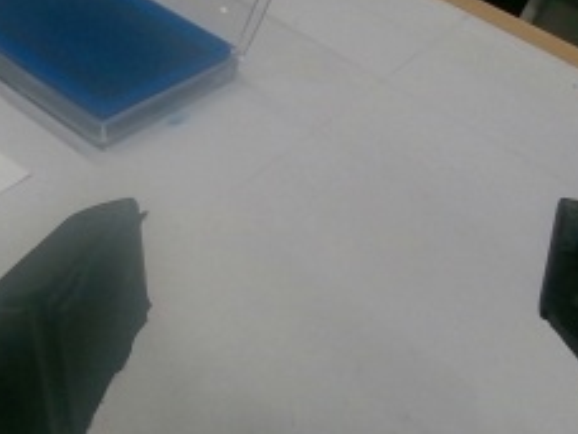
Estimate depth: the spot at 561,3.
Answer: 151.2 cm
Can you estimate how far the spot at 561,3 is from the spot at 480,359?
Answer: 162.8 cm
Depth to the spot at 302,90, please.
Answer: 28.2 cm
